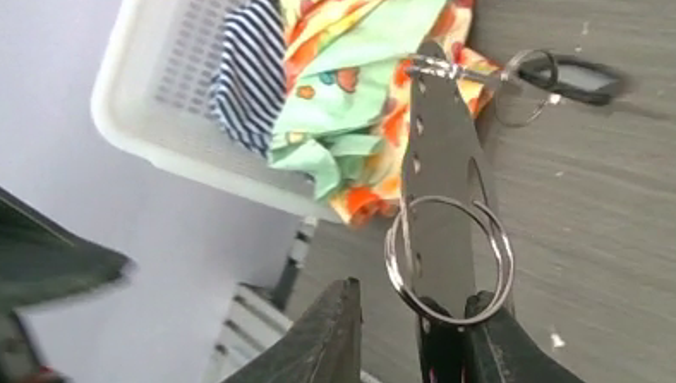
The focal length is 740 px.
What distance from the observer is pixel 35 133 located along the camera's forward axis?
70.0 cm

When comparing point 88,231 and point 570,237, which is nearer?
point 570,237

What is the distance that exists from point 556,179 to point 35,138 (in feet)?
1.513

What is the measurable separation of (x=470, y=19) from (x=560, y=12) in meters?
0.098

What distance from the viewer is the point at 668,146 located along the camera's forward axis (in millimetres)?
491

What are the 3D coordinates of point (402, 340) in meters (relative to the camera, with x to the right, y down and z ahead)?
(0.057, 0.130, 0.639)

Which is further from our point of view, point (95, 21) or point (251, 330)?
point (251, 330)

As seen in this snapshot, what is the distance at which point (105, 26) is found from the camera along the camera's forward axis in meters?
0.708

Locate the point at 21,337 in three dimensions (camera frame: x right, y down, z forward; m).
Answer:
(-0.116, 0.055, 0.290)

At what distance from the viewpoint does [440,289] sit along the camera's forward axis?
14.0cm

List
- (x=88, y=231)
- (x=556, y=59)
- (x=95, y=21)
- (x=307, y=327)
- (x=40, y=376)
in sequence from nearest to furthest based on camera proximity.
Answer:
(x=307, y=327) < (x=40, y=376) < (x=556, y=59) < (x=95, y=21) < (x=88, y=231)

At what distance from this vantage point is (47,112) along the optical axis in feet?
2.301

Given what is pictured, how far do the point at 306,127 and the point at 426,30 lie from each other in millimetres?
136

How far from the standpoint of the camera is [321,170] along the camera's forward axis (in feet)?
2.135

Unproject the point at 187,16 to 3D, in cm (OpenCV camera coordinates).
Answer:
(-13.6, -16.2, 71.5)

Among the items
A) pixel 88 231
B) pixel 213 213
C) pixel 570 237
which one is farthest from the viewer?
pixel 213 213

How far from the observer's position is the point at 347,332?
11.9 cm

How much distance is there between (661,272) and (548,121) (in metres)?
0.160

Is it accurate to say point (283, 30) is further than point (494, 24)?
Yes

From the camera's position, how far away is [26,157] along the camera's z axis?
2.305 ft

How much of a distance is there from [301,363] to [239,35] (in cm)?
64.4

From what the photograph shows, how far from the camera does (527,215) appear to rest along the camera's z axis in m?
0.568

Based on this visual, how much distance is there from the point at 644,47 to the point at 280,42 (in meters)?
0.345
